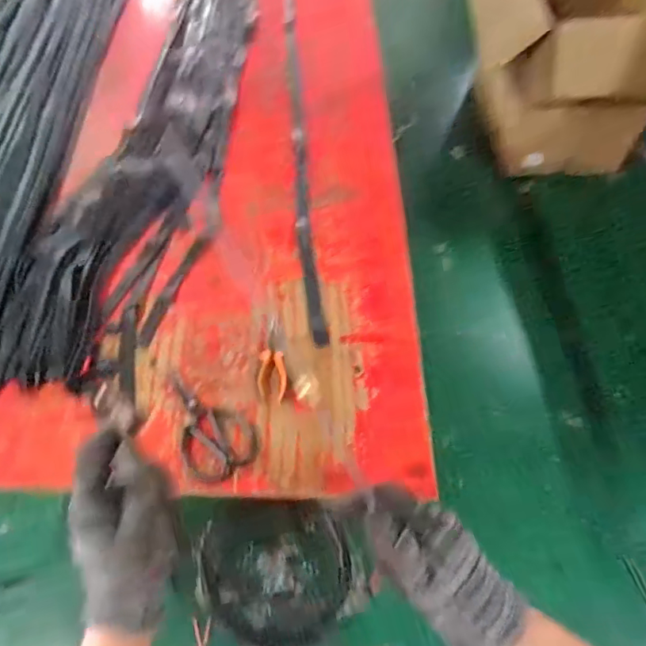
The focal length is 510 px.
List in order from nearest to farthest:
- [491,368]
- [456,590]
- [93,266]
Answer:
1. [456,590]
2. [93,266]
3. [491,368]

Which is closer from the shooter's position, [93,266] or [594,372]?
[93,266]

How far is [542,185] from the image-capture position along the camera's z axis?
7.109 feet

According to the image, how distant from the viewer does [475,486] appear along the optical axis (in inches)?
58.74

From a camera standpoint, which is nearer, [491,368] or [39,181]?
[39,181]

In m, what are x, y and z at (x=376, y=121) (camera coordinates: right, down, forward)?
(0.104, -0.435, 1.182)

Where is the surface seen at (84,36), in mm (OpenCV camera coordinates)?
(-654, -764, 1382)

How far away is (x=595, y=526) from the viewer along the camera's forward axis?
55.56 inches

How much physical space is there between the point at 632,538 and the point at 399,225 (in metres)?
1.074

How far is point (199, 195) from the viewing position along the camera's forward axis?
3.485 ft

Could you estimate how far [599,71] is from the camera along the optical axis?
1858 millimetres

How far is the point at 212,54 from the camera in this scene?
1355mm

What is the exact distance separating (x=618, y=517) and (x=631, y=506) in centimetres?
5.2

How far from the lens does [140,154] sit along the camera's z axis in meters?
1.104

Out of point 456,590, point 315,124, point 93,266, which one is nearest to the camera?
point 456,590

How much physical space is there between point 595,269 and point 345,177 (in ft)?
3.745

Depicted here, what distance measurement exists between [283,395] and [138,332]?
277 mm

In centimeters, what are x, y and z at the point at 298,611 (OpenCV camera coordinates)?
(-7.2, 73.6, 124.1)

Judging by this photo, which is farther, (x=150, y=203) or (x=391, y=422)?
(x=150, y=203)

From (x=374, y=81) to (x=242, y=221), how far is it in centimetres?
52.3

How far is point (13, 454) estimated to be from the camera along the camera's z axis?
0.722m

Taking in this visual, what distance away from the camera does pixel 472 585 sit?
310mm

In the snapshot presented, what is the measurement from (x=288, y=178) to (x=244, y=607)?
1.047 meters
